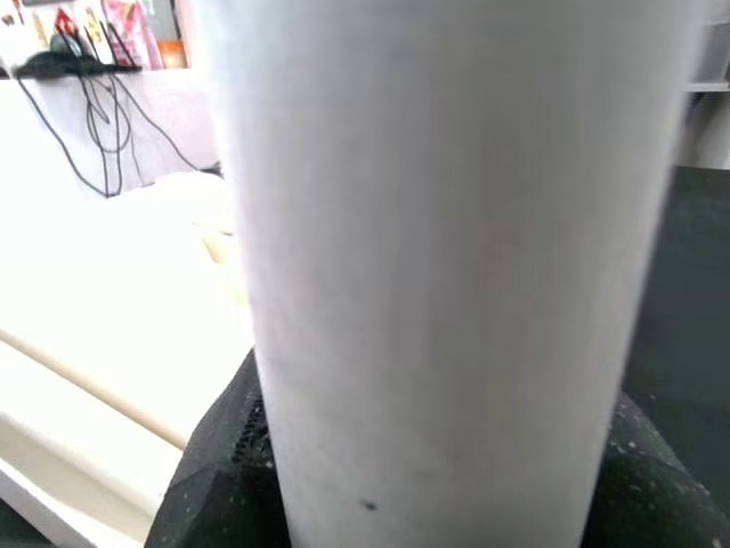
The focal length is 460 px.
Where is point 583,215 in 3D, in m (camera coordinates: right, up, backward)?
(0.021, 0.005, -0.046)

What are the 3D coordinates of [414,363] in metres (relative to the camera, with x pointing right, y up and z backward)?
(0.005, -0.010, -0.051)

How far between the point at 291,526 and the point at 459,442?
0.026 metres

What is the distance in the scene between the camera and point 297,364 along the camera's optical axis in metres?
0.056

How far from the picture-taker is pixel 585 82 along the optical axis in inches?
1.61

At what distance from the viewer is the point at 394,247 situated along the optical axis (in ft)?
0.150

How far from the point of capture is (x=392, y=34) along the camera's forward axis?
0.038 m

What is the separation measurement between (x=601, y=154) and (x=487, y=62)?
0.015m

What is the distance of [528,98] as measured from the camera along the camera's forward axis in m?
0.040

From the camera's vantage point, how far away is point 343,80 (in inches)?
1.61

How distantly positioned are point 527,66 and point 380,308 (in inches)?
1.04

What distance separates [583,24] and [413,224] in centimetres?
2.2

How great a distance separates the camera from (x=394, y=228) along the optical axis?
0.045 m

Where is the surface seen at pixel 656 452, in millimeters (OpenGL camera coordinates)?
(39, -25, -62)

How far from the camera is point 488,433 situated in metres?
0.055

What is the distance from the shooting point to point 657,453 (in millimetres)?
62

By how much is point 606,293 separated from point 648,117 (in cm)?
1.9
